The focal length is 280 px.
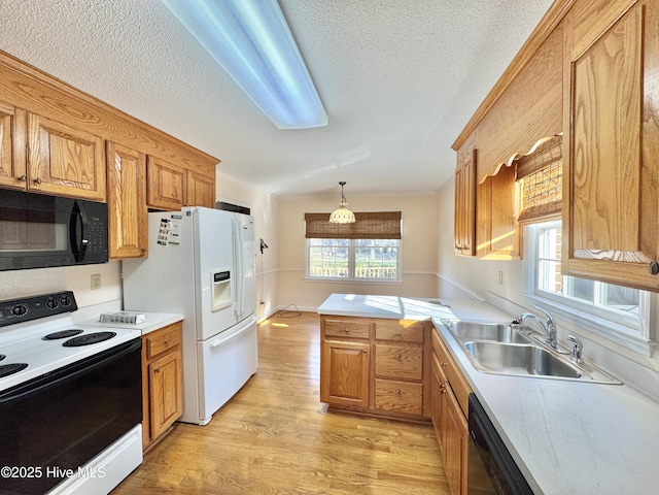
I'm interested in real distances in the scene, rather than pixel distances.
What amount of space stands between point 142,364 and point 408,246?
4340mm

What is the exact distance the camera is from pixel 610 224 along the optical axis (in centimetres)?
78

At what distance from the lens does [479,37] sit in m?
1.19

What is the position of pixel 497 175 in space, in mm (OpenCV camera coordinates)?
(1146, -487, 1938)

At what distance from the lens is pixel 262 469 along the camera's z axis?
1778mm

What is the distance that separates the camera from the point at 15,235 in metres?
1.39

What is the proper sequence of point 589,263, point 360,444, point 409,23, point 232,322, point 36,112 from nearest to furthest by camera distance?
point 589,263, point 409,23, point 36,112, point 360,444, point 232,322

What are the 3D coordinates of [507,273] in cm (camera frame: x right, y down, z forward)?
(138, 20, 221)

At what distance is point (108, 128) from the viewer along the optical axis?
6.05 ft

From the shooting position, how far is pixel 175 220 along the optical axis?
7.07 ft

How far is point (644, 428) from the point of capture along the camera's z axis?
87 cm

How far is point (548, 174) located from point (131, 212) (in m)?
2.66

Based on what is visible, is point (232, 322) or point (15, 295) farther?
point (232, 322)

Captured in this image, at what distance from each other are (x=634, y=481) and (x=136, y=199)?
2715 mm

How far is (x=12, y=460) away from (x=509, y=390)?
203cm

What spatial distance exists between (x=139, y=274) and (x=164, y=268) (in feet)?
0.76

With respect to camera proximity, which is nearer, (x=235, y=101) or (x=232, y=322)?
(x=235, y=101)

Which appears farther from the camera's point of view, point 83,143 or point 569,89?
point 83,143

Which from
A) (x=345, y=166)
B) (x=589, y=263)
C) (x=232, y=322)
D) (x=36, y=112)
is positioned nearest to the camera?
(x=589, y=263)

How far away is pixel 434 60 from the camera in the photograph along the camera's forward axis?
134 cm

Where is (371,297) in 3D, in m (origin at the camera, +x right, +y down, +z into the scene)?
(0.41, 0.49, 2.77)

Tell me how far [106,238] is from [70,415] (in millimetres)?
979

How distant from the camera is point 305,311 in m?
5.51
